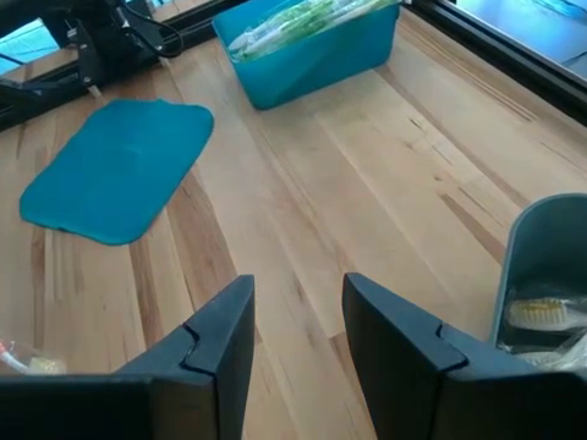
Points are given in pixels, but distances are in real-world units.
spatial distance the point at (279, 394) to the point at (1, 92): 54 cm
the point at (387, 263) observed depth: 31 cm
lens-to-point at (279, 394) distance: 27 cm
